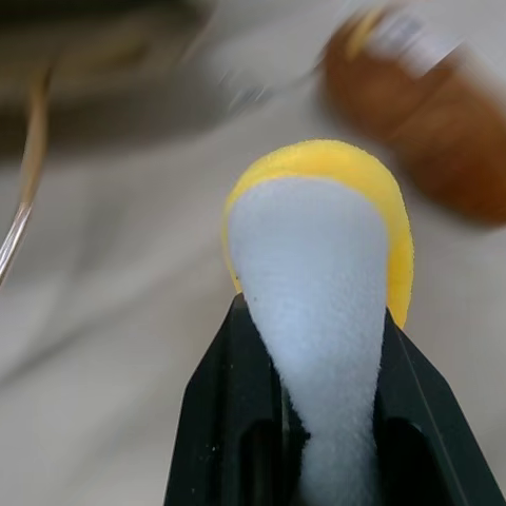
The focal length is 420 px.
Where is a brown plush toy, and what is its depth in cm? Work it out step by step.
Position in the image: (395, 79)
Endpoints: (396, 158), (470, 81)
Size in the image = √((470 - 396)² + (158 - 81)²) = 107 px
Physical size ≈ 4.0 cm
Depth = focal length · physical size / size in the image = 420 · 4.0 / 107 = 15.7 cm
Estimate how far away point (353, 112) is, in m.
0.176
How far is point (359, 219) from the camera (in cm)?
7.3
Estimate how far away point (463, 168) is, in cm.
15.7
